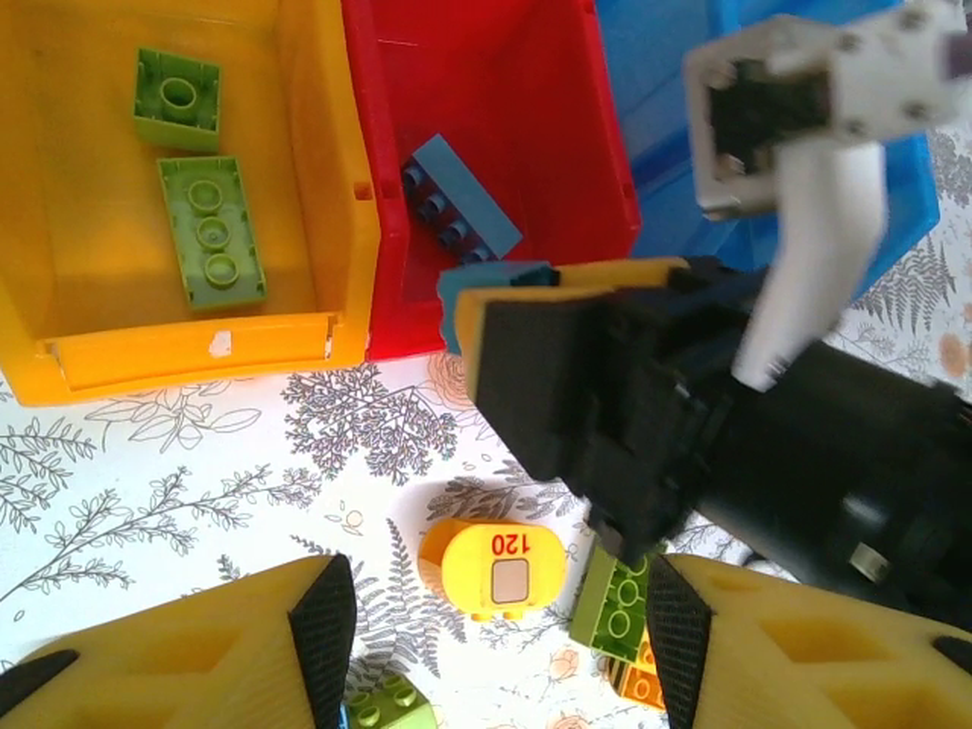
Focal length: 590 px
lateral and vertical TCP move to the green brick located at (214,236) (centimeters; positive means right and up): [-11.9, +1.2]
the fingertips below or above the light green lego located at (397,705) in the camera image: above
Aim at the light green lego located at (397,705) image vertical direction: down
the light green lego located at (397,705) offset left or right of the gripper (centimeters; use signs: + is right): -4.1
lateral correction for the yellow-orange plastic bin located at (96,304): left
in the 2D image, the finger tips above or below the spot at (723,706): above
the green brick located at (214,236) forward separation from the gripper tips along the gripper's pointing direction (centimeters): 17.8
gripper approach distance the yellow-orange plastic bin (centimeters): 15.0
